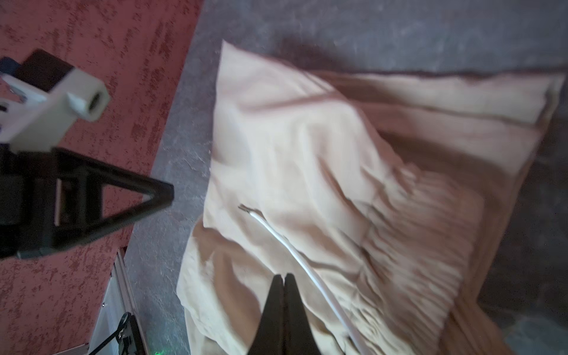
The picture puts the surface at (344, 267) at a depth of 117 mm.
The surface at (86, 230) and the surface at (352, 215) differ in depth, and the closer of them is the surface at (352, 215).
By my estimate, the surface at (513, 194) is 112 mm from the camera.
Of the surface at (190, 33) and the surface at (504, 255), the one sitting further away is the surface at (190, 33).
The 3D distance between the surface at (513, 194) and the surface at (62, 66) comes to 326 mm.
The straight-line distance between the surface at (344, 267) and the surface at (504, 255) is 88 mm.
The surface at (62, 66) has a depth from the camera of 161 mm.
